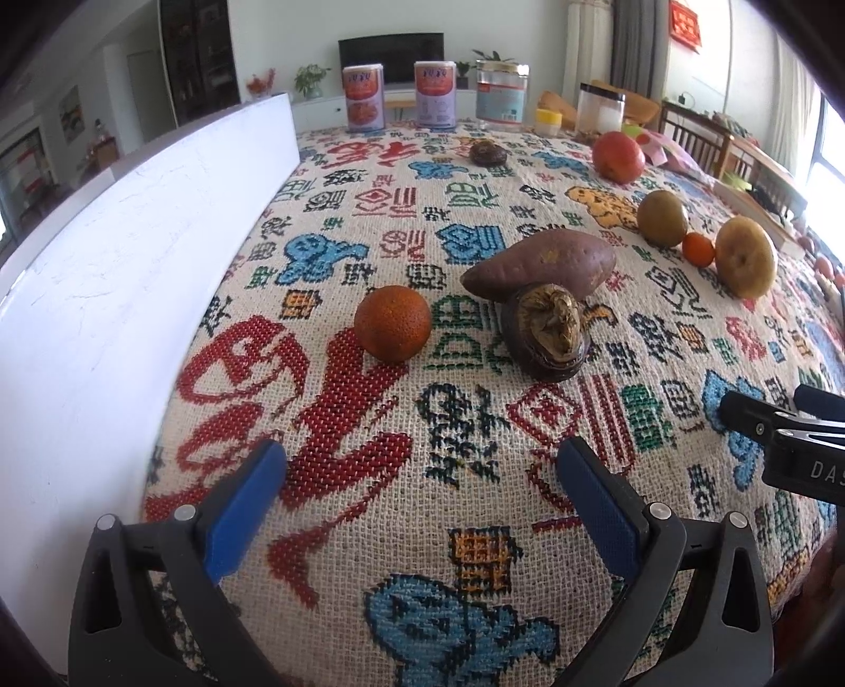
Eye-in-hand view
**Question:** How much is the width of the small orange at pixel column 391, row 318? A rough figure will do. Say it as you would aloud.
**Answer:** three centimetres

